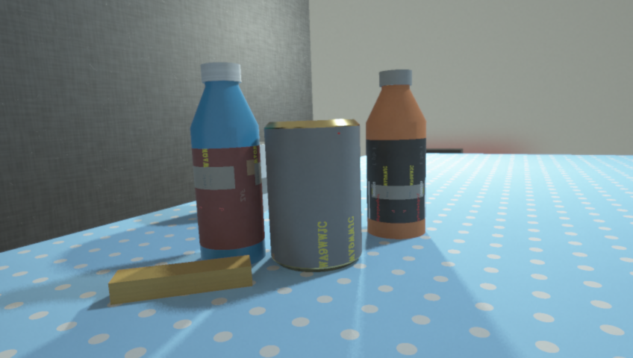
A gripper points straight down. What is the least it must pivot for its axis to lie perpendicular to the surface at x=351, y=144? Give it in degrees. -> 90
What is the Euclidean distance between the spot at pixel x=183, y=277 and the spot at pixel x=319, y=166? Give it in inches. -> 4.6
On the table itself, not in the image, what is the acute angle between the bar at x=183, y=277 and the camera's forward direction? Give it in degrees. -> 77
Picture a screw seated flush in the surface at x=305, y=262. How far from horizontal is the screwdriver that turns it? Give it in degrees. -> 0
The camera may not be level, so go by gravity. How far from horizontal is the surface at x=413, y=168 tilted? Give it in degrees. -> 90
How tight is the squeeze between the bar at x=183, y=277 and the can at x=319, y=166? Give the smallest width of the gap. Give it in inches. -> 0.8
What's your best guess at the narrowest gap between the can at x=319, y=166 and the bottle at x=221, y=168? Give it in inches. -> 0.2
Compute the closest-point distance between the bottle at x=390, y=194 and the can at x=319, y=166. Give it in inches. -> 1.4
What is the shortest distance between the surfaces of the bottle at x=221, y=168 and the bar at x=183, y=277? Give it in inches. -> 0.6
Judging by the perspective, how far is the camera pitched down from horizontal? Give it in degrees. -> 9
